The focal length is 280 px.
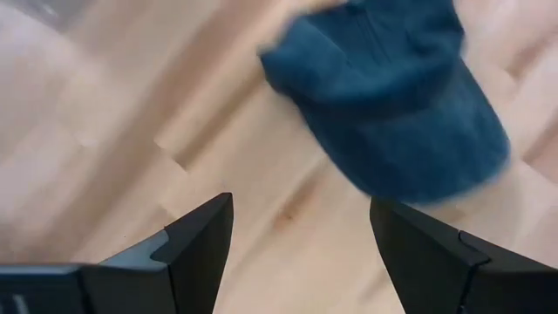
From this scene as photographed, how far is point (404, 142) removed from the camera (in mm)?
221

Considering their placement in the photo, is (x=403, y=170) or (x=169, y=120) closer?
(x=403, y=170)

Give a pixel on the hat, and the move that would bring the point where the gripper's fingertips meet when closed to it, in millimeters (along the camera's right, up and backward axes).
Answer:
[391,104], offset (75, 61, -106)

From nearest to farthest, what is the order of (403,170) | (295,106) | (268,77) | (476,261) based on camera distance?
(476,261)
(403,170)
(268,77)
(295,106)

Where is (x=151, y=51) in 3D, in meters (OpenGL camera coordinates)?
(-0.130, 0.108, -0.281)

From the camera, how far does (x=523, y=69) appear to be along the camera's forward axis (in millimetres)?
267

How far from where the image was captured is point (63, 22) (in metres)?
0.287

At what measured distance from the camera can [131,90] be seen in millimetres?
278

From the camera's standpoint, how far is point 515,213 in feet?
0.840

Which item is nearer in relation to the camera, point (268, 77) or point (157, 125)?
point (268, 77)

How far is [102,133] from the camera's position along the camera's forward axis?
27.6 cm

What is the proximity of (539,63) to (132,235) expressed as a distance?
42.2 cm

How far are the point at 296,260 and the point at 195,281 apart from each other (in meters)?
0.203

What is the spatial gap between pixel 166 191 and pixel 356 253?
0.187 metres

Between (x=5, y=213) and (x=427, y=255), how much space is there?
36.6 cm

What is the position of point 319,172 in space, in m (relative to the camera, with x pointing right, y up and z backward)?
(0.036, -0.012, -0.266)

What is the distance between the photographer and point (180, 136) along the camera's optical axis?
273 millimetres

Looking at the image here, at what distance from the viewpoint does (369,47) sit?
252 millimetres
